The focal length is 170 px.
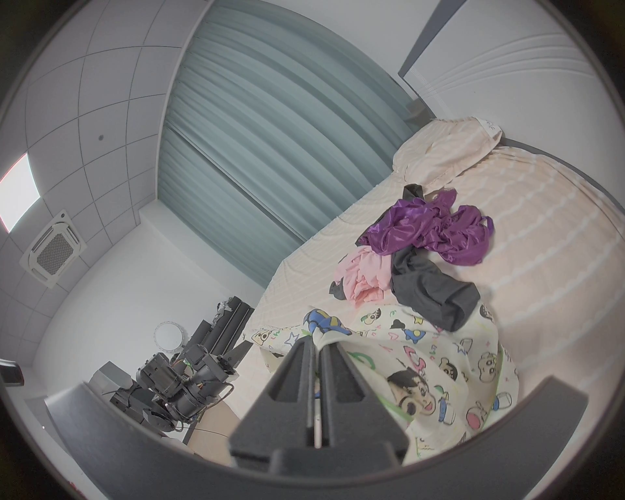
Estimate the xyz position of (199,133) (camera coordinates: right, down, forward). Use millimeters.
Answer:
(-1307, -1355, 1484)

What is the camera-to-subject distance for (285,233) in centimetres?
205.2

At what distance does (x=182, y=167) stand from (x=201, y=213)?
76.2 cm

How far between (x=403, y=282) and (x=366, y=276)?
14.3cm

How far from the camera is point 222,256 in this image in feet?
9.490

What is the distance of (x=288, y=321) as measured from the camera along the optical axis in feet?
2.621

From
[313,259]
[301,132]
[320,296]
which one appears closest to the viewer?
[320,296]

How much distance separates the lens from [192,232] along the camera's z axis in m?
2.710

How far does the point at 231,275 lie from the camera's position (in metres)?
2.856

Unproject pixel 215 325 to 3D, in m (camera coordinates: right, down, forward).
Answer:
(-1.519, 1.179, 2.300)

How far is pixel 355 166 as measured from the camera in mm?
1350

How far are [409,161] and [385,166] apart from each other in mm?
712

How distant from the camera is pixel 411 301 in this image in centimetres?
28.2

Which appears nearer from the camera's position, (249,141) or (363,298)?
(363,298)

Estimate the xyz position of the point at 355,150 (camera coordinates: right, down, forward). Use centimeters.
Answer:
(37.1, -84.1, 126.7)

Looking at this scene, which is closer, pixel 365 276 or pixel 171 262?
pixel 365 276

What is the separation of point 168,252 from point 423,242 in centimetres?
369.2

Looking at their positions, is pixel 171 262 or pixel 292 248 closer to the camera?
pixel 292 248

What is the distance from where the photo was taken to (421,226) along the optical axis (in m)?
0.369

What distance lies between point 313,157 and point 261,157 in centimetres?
55.2

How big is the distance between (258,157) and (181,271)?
2510 mm

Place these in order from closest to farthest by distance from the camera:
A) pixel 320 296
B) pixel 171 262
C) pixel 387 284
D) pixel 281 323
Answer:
pixel 387 284 → pixel 320 296 → pixel 281 323 → pixel 171 262

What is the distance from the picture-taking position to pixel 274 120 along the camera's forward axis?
1.261 metres
